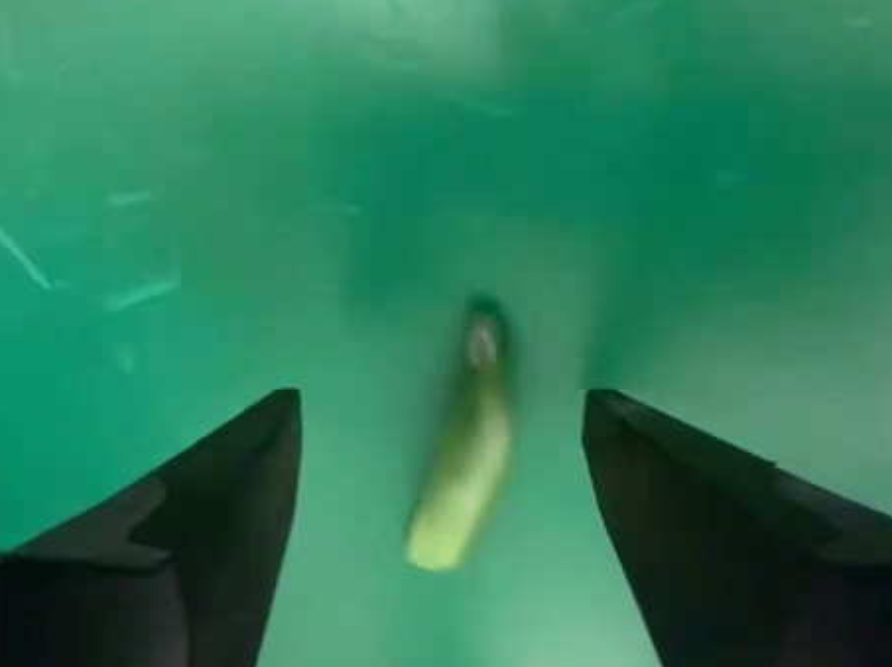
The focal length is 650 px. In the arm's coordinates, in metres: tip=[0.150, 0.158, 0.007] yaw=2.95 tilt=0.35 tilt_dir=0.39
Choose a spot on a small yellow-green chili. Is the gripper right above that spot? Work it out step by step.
Small yellow-green chili: at (459, 481)
Spot straight below the gripper: (472, 399)
Error right in the image ≈ 0.000 m
Error up in the image ≈ -0.014 m
Image right, in the arm's axes = (cos(yaw), sin(yaw)) = (cos(2.95), sin(2.95)) = (-0.982, 0.190)
Image up, in the arm's axes = (-sin(yaw), cos(yaw)) = (-0.190, -0.982)
Move = error right × image right + error up × image up = 0.000 × (-0.982, 0.190) + (-0.014) × (-0.190, -0.982) = (0.003, 0.014) m
Goal = tip + move = (0.150, 0.158) + (0.003, 0.014) = (0.153, 0.172) m
Distance to move = √(0.003² + 0.014²) = 0.014 m
Lined up (within 0.02 m)? 0.014 < 0.02, so yes
